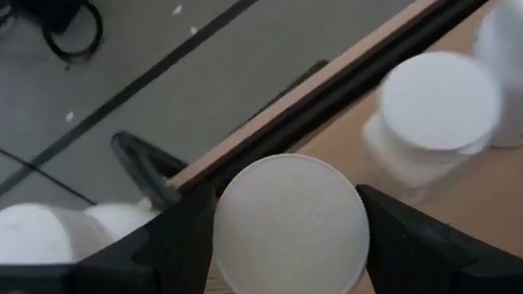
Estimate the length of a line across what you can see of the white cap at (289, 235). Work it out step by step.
True size ~ 4.3 cm
Edges: (213, 235), (368, 235)
Size in the image = 368 - 213 = 155 px
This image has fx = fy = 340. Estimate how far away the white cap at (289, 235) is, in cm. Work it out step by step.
Depth = focal length * true size / size in the image = 340 * 4.3 / 155 = 9.4 cm
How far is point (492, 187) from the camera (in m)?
0.176
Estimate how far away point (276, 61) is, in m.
1.299
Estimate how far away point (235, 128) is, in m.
1.255
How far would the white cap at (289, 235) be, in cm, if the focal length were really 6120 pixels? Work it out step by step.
Depth = focal length * true size / size in the image = 6120 * 4.3 / 155 = 169.8 cm
